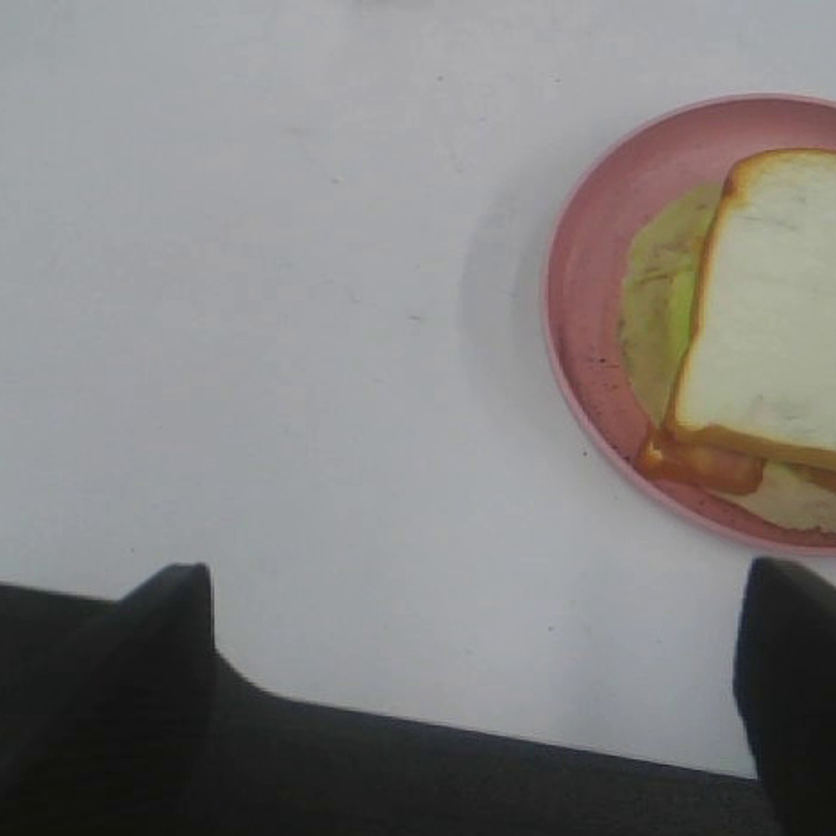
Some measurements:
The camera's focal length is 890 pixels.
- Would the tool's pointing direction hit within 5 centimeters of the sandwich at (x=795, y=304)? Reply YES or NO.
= NO.
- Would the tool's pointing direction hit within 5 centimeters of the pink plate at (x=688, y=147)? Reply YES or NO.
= NO.
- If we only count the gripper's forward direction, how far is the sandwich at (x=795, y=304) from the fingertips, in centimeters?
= 23.1
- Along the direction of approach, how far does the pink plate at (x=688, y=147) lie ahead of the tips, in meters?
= 0.322
